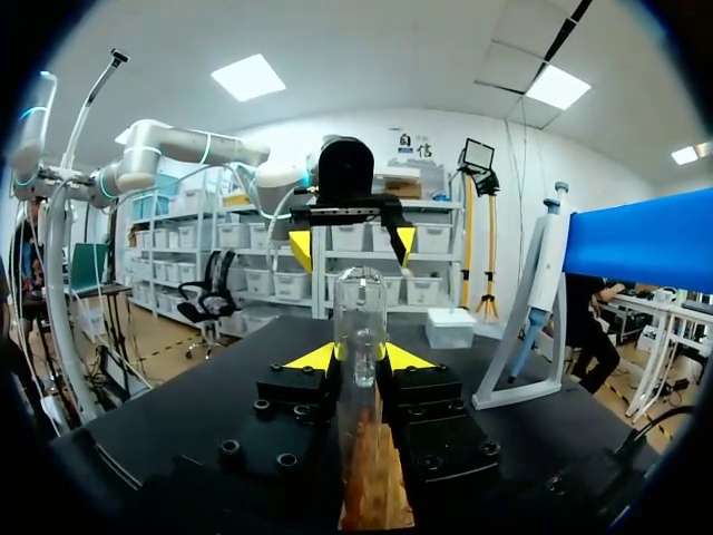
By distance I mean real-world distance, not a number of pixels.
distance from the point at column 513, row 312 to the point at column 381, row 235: 5.2 ft
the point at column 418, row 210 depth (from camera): 6.6 ft
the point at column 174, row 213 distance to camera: 7.2 ft
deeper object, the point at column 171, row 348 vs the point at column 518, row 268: the point at column 518, row 268
